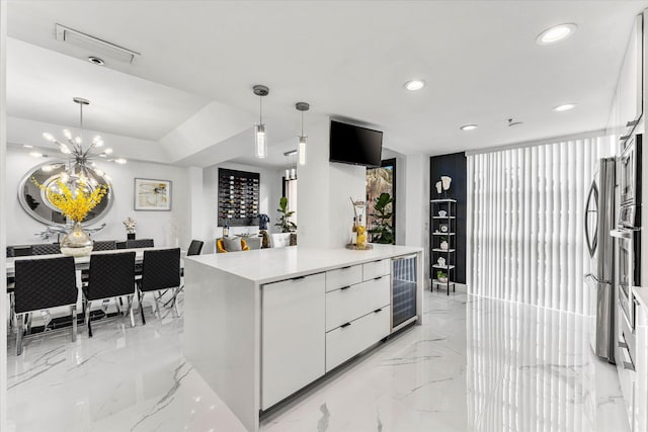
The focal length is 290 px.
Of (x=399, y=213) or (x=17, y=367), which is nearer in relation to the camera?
(x=17, y=367)

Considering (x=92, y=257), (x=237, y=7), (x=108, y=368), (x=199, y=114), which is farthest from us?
(x=199, y=114)

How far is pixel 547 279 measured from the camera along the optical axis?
13.0ft

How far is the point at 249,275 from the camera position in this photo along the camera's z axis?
1.76 m

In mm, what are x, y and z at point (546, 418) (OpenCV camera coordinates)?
(1410, 1284, 1824)

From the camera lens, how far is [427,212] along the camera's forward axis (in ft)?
16.8

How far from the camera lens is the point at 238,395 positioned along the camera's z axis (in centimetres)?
180

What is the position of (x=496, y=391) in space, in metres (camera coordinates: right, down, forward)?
(1.26, 1.28, 2.11)

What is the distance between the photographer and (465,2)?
1.43m

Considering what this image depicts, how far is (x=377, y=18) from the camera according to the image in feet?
5.11

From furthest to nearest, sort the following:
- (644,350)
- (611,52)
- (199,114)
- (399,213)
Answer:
(399,213) → (199,114) → (611,52) → (644,350)

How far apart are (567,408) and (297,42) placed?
295 cm

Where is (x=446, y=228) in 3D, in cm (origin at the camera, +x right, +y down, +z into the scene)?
(206, 21, 486)

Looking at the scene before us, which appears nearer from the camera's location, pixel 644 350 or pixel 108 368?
pixel 644 350

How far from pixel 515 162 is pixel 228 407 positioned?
466cm

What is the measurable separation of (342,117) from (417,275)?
2009mm

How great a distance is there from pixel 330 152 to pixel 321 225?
80cm

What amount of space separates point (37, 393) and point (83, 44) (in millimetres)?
2391

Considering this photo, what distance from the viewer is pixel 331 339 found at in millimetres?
2191

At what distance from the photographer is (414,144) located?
436 cm

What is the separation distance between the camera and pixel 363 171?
358 centimetres

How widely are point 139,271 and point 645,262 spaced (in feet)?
15.9

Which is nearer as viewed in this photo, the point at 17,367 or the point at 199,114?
the point at 17,367
